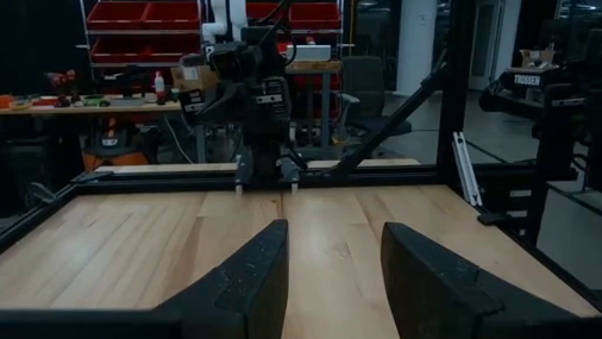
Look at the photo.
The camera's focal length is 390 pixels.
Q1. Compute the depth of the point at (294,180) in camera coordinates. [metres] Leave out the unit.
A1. 0.77

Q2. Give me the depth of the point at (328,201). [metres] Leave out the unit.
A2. 0.71

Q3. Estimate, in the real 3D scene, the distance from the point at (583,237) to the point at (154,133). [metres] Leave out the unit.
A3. 3.19

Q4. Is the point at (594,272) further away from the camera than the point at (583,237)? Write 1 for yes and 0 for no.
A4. 0

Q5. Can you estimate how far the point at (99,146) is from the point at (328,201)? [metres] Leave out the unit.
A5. 2.75

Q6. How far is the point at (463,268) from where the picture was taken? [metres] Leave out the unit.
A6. 0.07

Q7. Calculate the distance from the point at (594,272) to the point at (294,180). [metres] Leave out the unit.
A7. 2.08

